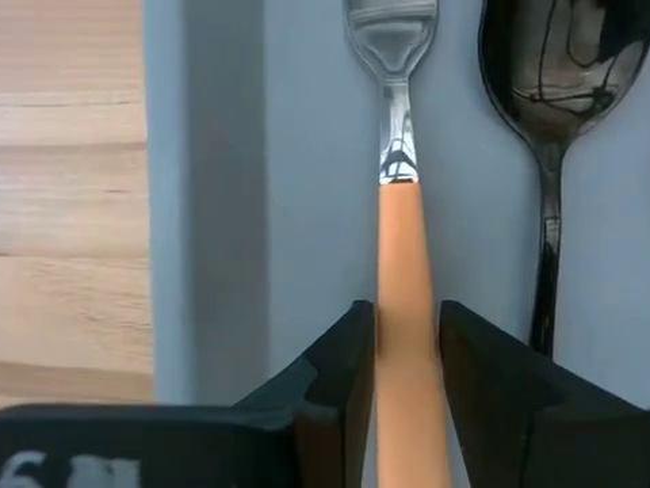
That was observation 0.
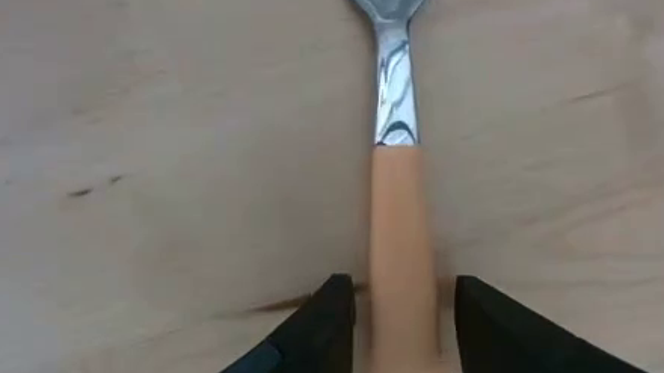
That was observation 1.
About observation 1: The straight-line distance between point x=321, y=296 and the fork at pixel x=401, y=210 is 2.5cm.
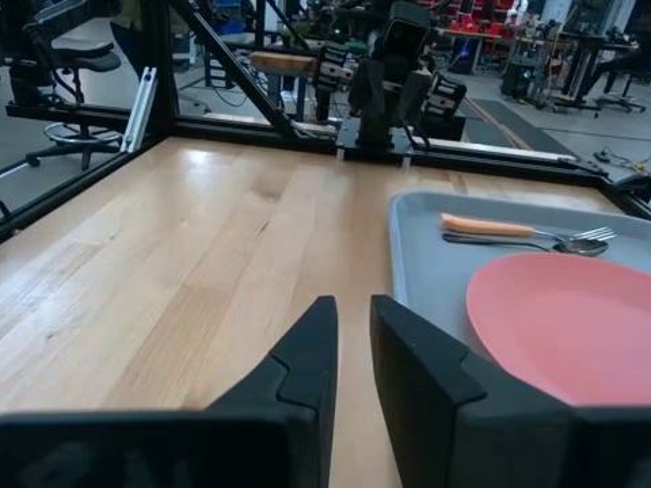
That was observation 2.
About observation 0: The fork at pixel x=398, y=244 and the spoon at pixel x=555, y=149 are 4.6cm apart.
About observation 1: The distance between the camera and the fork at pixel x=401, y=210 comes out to 10.2cm.
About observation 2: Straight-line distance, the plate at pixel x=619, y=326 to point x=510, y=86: 480.5cm.
